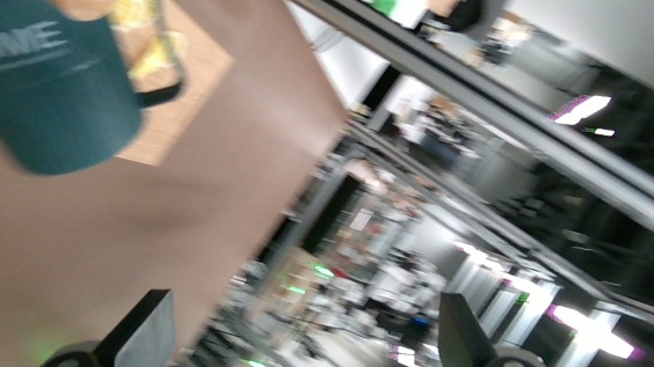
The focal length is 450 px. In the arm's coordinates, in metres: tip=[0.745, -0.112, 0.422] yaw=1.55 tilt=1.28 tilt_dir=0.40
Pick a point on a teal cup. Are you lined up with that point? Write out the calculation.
Teal cup: at (45, 79)
Where the gripper would land if it went straight down: (23, 95)
Gap right in the image: about 0.012 m
Gap up in the image: about 0.002 m
Image right, in the arm's axes = (cos(yaw), sin(yaw)) = (cos(1.55), sin(1.55)) = (0.021, 1.000)
Image up, in the arm's axes = (-sin(yaw), cos(yaw)) = (-1.000, 0.021)
Move = gap right * image right + gap up * image up = 0.012 * (0.021, 1.000) + 0.002 * (-1.000, 0.021) = (-0.002, 0.012) m
Target = tip + move = (0.745, -0.112) + (-0.002, 0.012) = (0.743, -0.100) m
Length of the move = sqrt((-0.002)^2 + 0.012^2) = 0.012 m
Lined up (within 0.02 m)? 0.012 < 0.02, so yes
